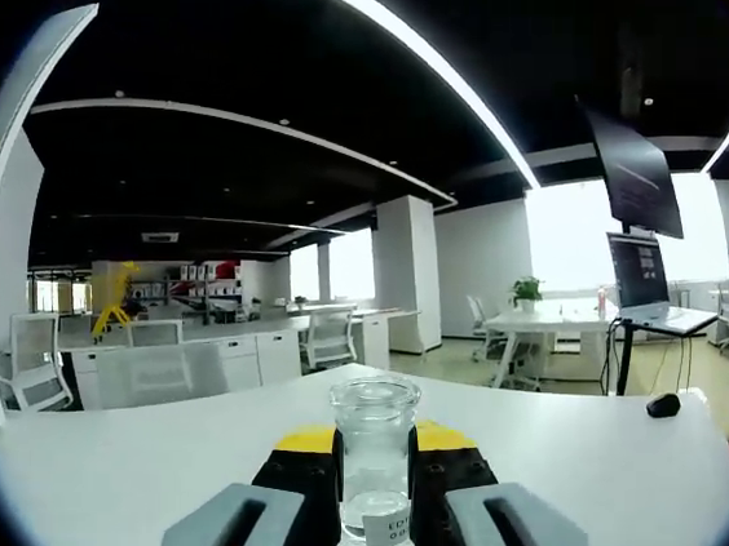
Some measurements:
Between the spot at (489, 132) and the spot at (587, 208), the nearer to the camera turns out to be the spot at (489, 132).
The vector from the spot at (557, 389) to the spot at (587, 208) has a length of 315 centimetres.
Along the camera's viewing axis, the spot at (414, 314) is 365 centimetres out.
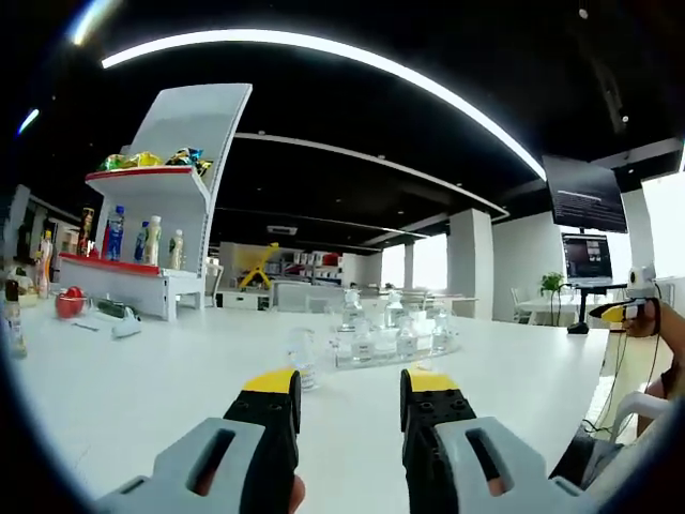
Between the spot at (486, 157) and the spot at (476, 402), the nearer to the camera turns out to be the spot at (476, 402).
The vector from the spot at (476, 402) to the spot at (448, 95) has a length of 222 centimetres.
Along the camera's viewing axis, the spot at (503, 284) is 455 centimetres out.
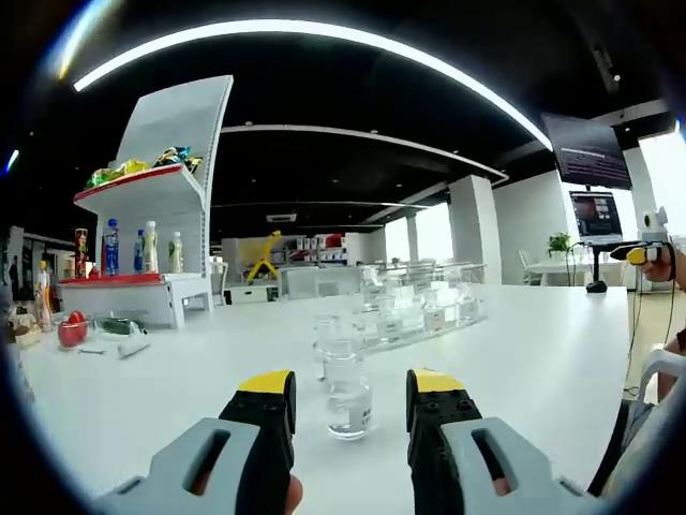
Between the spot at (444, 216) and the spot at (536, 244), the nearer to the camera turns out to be the spot at (536, 244).
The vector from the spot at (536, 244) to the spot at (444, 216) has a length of 246 centimetres.
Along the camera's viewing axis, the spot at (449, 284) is 51 centimetres out.
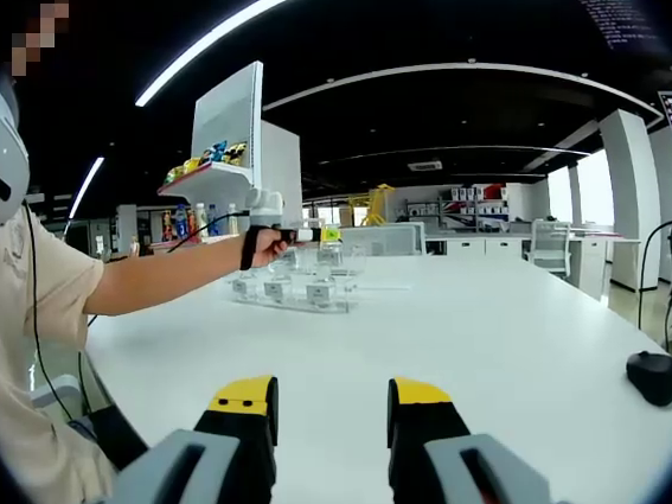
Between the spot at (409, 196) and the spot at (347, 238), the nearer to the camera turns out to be the spot at (347, 238).
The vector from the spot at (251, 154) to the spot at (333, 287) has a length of 115 centimetres.
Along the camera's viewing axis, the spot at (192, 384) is 22 centimetres out.
